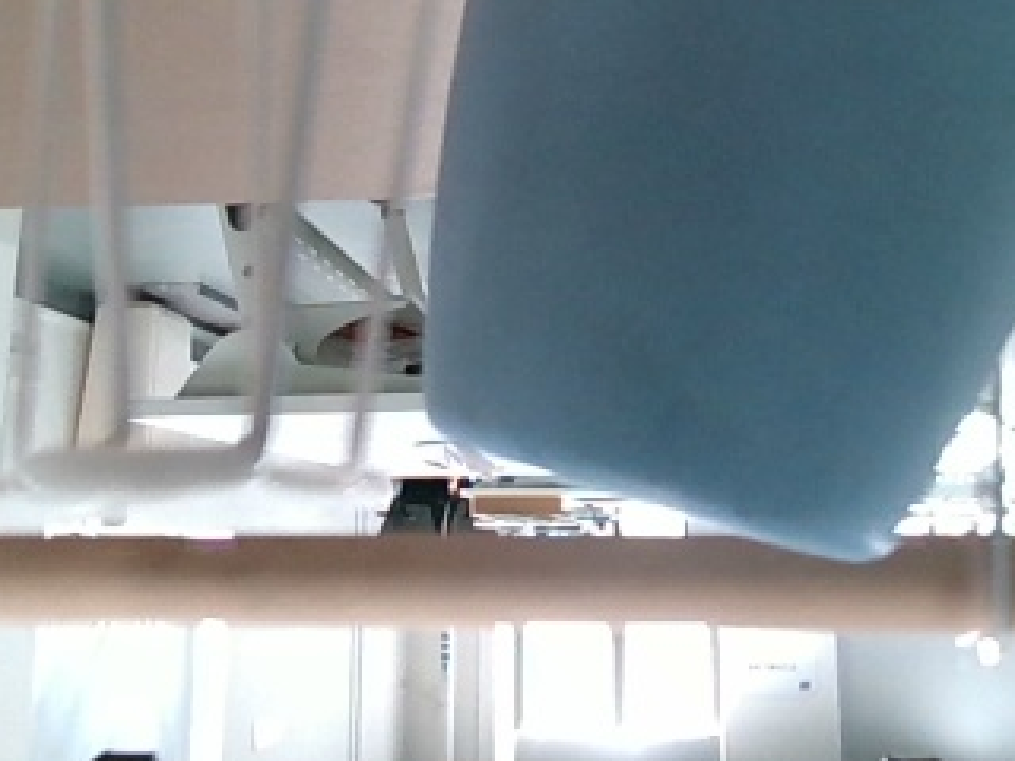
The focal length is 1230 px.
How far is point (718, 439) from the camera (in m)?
0.153
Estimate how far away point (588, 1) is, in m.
0.155
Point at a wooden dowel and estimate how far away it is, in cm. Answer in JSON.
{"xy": [220, 585], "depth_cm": 17.7}
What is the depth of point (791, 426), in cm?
15.3
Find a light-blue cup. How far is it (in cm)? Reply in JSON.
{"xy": [823, 17], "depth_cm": 14.9}
